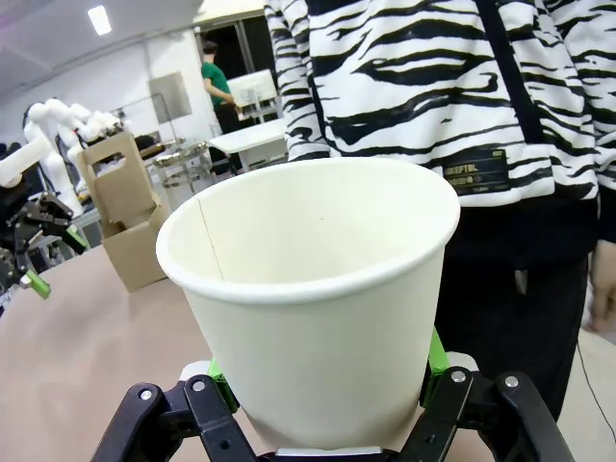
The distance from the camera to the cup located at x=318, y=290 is 66mm.
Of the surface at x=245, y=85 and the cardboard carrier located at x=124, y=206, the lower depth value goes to the cardboard carrier located at x=124, y=206.
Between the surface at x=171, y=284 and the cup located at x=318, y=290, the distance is 463mm.
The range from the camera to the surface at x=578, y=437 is 785mm.
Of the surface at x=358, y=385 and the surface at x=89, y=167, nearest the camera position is the surface at x=358, y=385.
